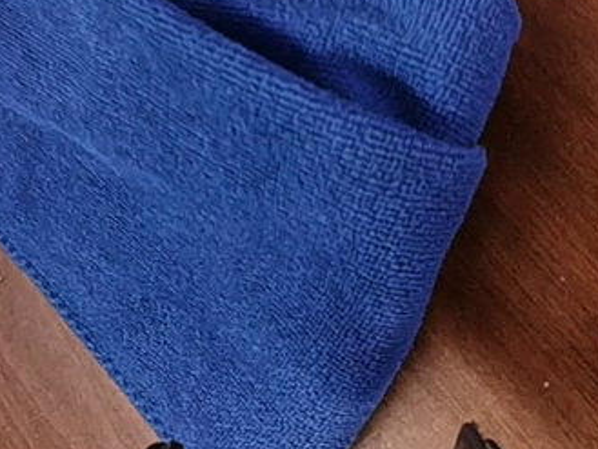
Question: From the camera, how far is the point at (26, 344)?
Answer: approx. 0.195 m

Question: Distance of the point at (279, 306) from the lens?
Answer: approx. 0.129 m

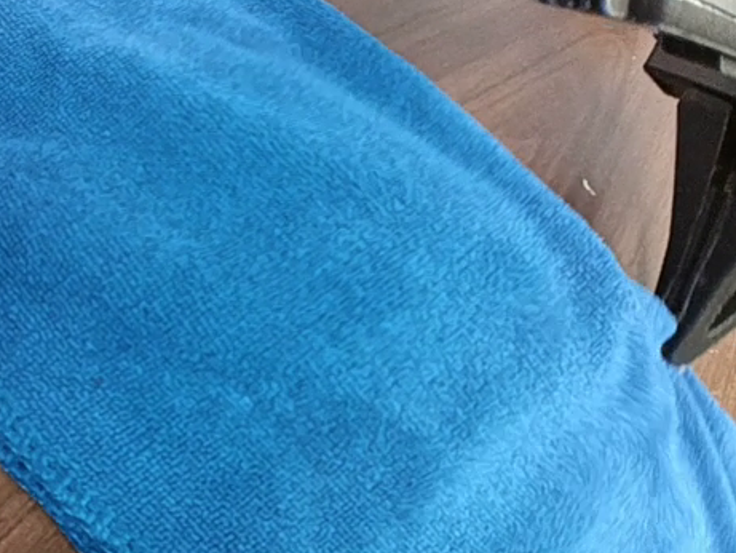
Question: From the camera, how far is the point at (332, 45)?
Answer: approx. 0.143 m

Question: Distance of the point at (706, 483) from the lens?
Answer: approx. 0.139 m

